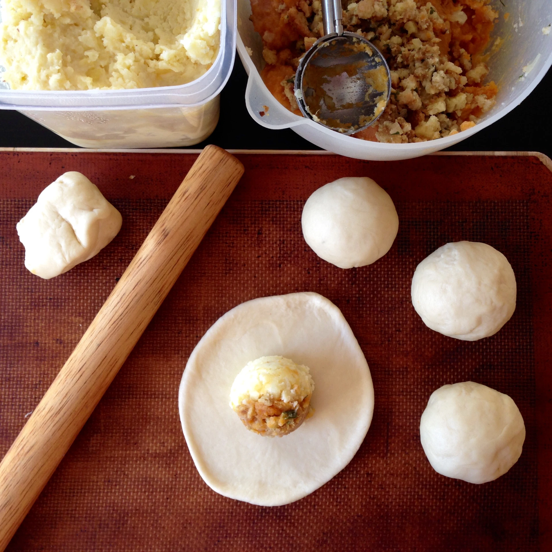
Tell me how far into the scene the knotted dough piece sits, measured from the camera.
39.1 cm
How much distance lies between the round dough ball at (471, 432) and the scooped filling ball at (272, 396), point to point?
11.6 cm
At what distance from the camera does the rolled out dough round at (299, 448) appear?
41.2 cm
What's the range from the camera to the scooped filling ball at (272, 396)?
37.6 cm
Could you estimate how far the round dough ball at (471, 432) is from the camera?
38.8 cm
